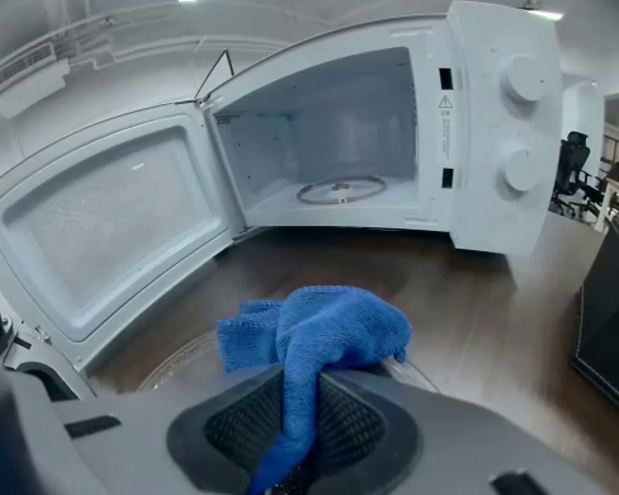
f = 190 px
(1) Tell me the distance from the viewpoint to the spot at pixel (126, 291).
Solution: about 189 millimeters
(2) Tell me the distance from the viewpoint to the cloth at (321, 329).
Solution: about 97 millimeters
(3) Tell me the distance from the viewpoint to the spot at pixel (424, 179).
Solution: about 200 millimeters
